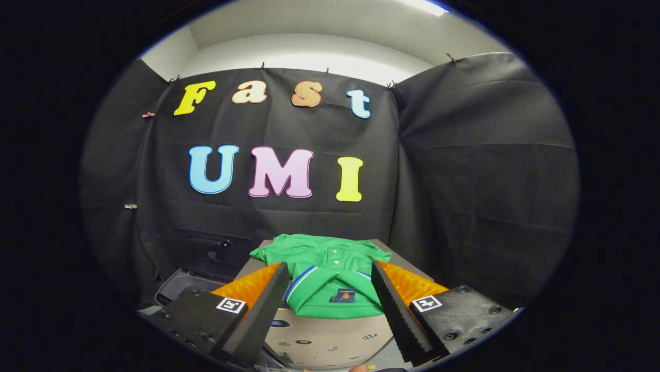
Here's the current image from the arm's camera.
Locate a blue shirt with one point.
I can't see the blue shirt here.

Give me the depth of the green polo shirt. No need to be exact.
About 269 mm from the camera.

